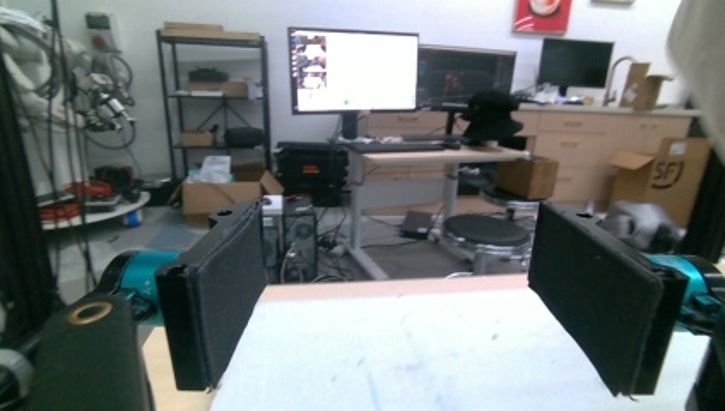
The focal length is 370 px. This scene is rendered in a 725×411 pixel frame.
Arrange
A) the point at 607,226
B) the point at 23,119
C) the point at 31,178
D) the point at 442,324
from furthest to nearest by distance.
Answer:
the point at 607,226
the point at 23,119
the point at 31,178
the point at 442,324

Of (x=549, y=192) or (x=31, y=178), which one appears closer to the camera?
(x=31, y=178)

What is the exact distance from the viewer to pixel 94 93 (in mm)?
2330

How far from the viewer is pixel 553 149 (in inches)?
112.61

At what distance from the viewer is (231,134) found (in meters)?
2.840

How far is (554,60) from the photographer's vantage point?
9.982 ft

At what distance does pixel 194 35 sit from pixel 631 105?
3.350m

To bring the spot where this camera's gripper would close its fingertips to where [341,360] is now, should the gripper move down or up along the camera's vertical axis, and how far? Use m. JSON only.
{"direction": "down", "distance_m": 0.141}

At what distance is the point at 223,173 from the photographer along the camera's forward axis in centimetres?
248.8

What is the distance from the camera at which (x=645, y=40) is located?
328.7 cm

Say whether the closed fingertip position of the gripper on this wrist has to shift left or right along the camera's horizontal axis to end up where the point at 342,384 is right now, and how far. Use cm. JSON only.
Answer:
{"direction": "left", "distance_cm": 2.7}

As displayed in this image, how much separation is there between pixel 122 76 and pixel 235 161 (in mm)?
1025

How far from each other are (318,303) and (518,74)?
342.4cm

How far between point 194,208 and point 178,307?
260.4 centimetres

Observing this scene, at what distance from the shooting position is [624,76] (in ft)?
10.612

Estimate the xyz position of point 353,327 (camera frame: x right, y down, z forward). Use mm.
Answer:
(-11, 134, 405)

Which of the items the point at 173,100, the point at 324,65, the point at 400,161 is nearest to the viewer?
the point at 400,161

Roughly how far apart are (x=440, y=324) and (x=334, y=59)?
1487 mm

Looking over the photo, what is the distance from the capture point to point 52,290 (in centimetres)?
97.5

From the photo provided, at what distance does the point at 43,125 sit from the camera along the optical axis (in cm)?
209.5

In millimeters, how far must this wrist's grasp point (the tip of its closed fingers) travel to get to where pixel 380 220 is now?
2641

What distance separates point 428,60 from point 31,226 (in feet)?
5.609

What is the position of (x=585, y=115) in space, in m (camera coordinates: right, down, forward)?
(1.706, -0.685, 2.823)

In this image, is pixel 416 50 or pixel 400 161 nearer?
pixel 400 161

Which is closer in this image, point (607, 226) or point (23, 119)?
point (23, 119)

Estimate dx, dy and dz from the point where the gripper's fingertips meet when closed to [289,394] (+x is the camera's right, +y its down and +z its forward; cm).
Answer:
(-7.1, 15.3, 19.9)

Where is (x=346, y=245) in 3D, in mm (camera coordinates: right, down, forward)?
(-94, 231, 2117)
